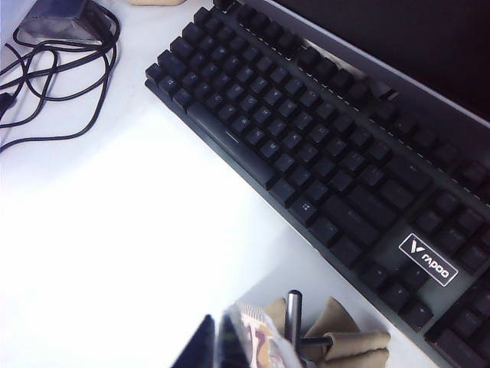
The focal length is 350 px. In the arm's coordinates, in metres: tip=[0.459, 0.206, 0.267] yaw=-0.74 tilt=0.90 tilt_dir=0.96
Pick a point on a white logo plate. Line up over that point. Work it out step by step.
White logo plate: pixel (429, 259)
Where the gripper would land: (283, 310)
Error right in the image ≈ 0.114 m
Error up in the image ≈ 0.039 m
Image right, in the arm's axes = (cos(yaw), sin(yaw)) = (cos(-0.74), sin(-0.74)) = (0.738, -0.674)
Image up, in the arm's axes = (-sin(yaw), cos(yaw)) = (0.674, 0.738)
Move = error right × image right + error up × image up = 0.114 × (0.738, -0.674) + 0.039 × (0.674, 0.738) = (0.110, -0.048) m
New position = tip + move = (0.459, 0.206) + (0.110, -0.048) = (0.569, 0.158) m
Distance to move = √(0.110² + (-0.048)²) = 0.120 m
Lined up before moving (within 0.02 m)? 0.120 ≥ 0.02, so no
